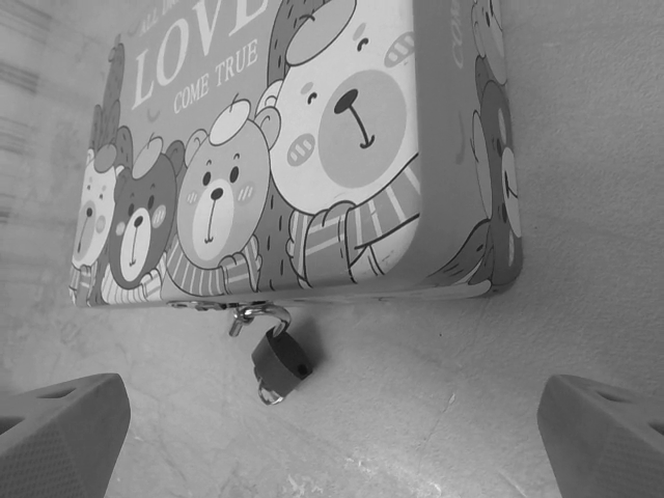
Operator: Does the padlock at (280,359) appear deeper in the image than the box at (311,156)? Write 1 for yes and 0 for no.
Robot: 1
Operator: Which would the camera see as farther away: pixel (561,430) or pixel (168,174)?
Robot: Pixel (168,174).
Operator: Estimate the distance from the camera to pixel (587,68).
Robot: 123 mm.
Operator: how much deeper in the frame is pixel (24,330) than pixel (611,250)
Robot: 353 mm.
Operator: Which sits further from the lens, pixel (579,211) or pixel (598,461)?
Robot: Pixel (579,211).
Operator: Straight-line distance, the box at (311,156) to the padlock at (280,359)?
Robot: 98 mm.
